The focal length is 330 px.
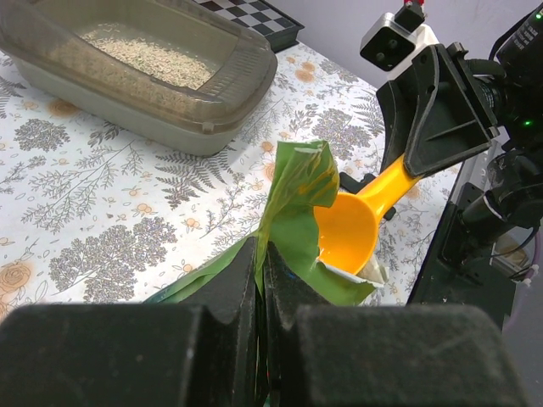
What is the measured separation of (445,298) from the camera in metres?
0.44

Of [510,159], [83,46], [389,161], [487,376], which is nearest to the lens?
[487,376]

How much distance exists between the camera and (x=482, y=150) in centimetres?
26.7

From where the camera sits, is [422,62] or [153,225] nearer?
[422,62]

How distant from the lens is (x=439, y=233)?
49.8cm

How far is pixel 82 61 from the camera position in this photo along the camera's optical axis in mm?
389

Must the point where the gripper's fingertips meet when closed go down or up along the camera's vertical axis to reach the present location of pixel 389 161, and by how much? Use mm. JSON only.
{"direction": "up", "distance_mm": 56}

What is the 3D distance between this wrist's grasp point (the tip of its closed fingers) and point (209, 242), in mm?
253

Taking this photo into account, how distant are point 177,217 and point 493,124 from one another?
0.33 metres

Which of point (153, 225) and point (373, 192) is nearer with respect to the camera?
point (373, 192)

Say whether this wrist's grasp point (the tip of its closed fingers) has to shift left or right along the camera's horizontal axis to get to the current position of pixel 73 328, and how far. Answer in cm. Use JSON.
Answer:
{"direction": "left", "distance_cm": 1.7}

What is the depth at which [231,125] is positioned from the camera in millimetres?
419

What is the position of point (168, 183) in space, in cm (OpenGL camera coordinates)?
(-12.4, 3.0, -42.8)

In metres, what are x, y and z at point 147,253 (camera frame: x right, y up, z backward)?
(-0.130, -0.051, -0.367)

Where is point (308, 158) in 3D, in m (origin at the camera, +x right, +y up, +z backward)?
(0.016, 0.018, -0.126)

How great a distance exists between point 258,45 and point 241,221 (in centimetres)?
29.3

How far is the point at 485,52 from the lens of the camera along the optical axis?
61.1 cm

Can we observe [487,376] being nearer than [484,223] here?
Yes

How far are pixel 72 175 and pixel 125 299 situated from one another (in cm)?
17.4

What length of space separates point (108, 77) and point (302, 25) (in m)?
0.48

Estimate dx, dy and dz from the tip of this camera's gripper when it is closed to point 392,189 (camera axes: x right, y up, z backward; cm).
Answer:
(9.7, 3.1, -9.9)

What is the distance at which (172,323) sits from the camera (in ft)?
0.11

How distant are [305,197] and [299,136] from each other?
0.41 meters

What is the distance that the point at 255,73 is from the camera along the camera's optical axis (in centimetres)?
48.1

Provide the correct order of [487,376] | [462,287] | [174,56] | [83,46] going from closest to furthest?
1. [487,376]
2. [83,46]
3. [462,287]
4. [174,56]

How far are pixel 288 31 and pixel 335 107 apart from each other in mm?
203

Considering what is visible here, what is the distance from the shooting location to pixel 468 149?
272mm
